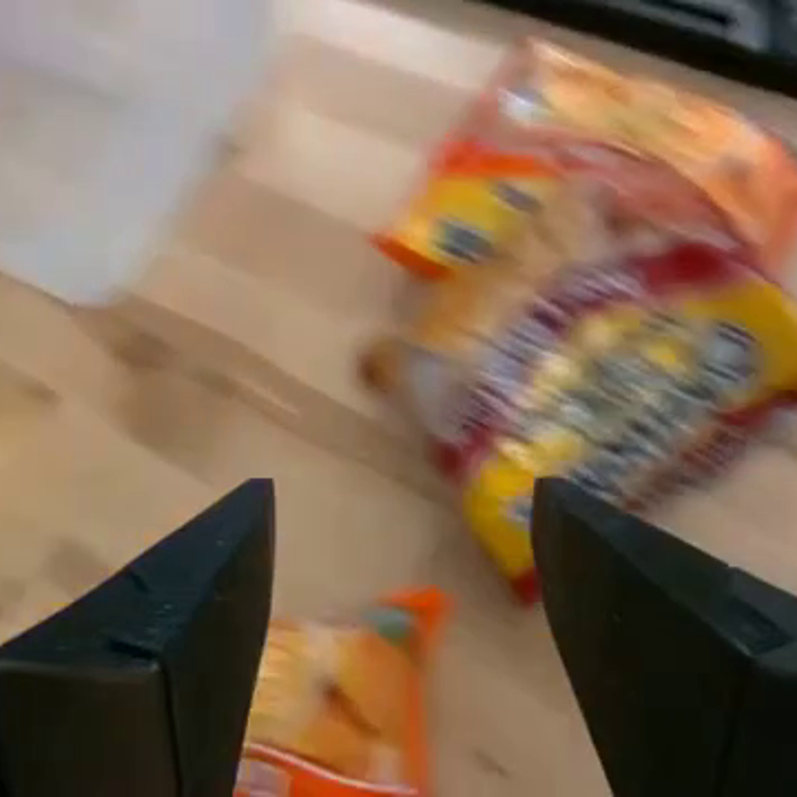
> Operator here: in the gripper camera, should I jog up or down to aim at the red Maruchan packet at (x=556, y=107)?
1) down
2) up
2
> How far forward, along the gripper's axis, is the red Maruchan packet at (x=556, y=107) from the tips of the jaws?
1) 40 mm
2) 84 mm
3) 175 mm
3
> For alignment with the red Maruchan packet at (x=556, y=107), is a rightward move of the end effector required?
1) No
2) Yes
2
